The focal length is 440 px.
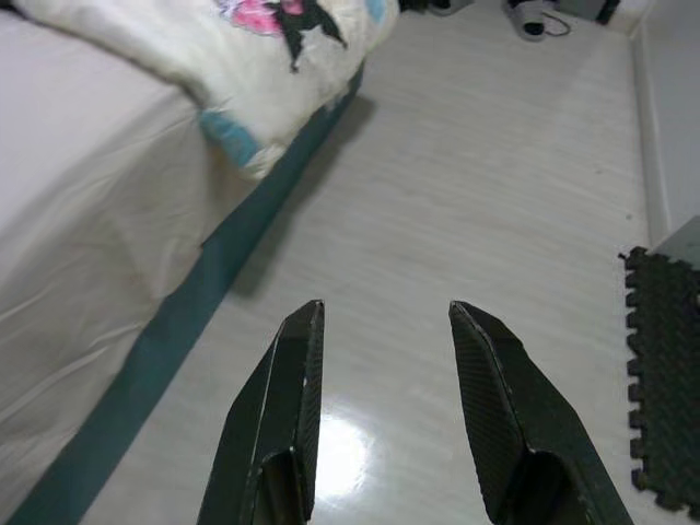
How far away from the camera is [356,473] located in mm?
747

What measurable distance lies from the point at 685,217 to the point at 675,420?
0.457 m

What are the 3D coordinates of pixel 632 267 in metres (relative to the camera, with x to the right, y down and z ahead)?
(0.664, 0.019, 1.049)

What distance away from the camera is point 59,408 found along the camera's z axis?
20.00 inches

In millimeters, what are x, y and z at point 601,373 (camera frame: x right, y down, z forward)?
(499, 228, 889)

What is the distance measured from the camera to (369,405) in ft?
2.664

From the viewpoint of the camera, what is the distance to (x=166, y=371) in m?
0.778

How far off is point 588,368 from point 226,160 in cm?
78.8

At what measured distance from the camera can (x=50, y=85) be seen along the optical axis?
1.751 ft

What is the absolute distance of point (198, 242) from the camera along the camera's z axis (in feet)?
2.131

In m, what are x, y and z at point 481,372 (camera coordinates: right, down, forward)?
(0.025, 0.022, 0.087)

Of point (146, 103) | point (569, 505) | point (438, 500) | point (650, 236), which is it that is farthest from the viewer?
point (650, 236)

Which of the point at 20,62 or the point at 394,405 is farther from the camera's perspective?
the point at 394,405

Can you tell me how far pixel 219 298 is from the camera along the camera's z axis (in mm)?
878

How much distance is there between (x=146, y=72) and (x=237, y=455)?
2.008 feet

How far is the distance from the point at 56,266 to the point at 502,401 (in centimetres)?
48.7

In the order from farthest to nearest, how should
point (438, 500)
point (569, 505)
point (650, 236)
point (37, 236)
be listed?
point (650, 236), point (438, 500), point (37, 236), point (569, 505)

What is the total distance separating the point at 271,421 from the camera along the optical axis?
72mm

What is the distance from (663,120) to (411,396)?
1.088m

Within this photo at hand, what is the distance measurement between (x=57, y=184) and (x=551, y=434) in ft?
1.682

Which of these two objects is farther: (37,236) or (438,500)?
(438,500)

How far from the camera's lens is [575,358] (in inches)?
35.51

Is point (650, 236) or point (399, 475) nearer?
point (399, 475)
